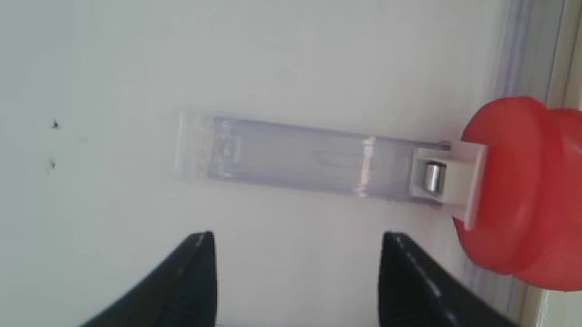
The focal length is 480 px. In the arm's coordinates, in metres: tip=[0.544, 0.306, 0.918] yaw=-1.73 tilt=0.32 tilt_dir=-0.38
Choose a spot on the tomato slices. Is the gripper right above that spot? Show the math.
Tomato slices: pixel (535, 192)
Going straight down, the gripper lands at: (276, 177)
Error right in the picture ≈ 0.096 m
Error up in the picture ≈ 0.004 m
Picture right, in the arm's axes = (cos(yaw), sin(yaw)) = (cos(-1.73), sin(-1.73)) = (-0.159, -0.987)
Picture up, in the arm's axes = (-sin(yaw), cos(yaw)) = (0.987, -0.159)
Move = error right × picture right + error up × picture up = 0.096 × (-0.159, -0.987) + 0.004 × (0.987, -0.159) = (-0.011, -0.095) m
Goal = tip + move = (0.544, 0.306) + (-0.011, -0.095) = (0.533, 0.211) m
Length of the move = √((-0.011)² + (-0.095)²) = 0.096 m
Lined up (within 0.02 m)? 0.096 ≥ 0.02, so no
